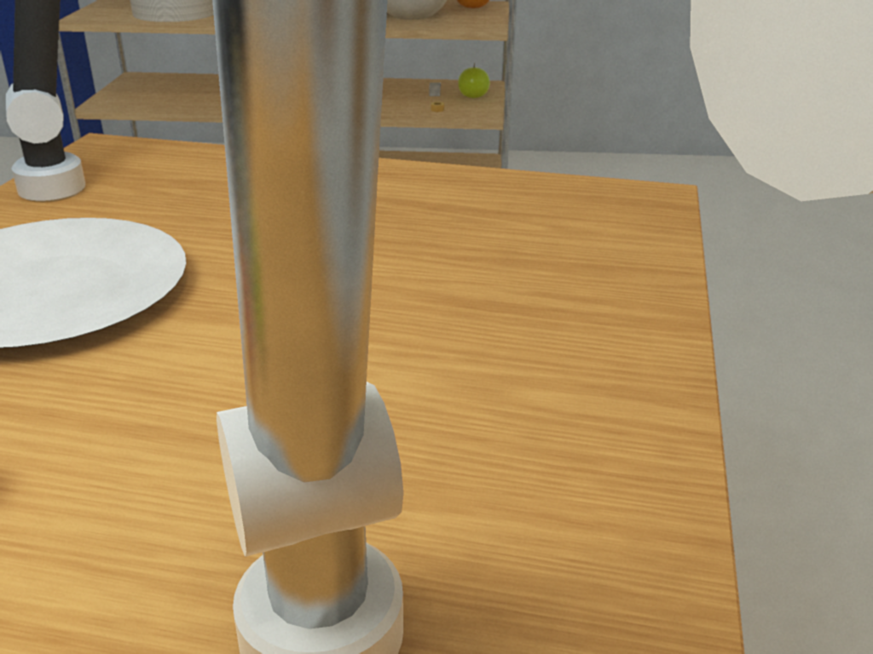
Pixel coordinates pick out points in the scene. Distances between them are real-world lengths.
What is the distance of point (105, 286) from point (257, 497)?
0.47 m

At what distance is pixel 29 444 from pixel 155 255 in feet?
0.84

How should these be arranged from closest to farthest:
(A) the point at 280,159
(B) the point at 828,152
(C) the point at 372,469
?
(B) the point at 828,152
(A) the point at 280,159
(C) the point at 372,469

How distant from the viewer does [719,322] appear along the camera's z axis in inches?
84.47

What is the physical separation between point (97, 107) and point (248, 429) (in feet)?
5.39

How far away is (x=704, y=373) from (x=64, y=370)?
1.586 ft

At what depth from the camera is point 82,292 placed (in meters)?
0.76

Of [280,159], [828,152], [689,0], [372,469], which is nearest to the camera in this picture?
[828,152]

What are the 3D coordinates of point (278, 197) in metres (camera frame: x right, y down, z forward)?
(-0.048, -0.040, 0.270)

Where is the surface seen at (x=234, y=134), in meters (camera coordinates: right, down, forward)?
(-0.060, -0.057, 0.263)

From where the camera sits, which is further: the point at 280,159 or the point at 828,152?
the point at 280,159

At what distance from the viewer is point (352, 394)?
34.4 centimetres

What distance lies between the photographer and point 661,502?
0.55 metres

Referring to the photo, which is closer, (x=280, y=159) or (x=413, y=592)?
(x=280, y=159)

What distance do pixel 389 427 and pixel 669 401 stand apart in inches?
12.57

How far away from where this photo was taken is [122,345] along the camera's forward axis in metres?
0.70

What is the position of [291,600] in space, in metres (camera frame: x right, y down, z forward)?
(-0.068, 0.128, 0.412)

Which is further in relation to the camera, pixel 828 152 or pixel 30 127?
pixel 30 127

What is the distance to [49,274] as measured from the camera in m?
0.79

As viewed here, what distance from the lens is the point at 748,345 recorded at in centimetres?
205.7

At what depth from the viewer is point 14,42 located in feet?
2.87

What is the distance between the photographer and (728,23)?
0.16m

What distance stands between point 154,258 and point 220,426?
0.46 m
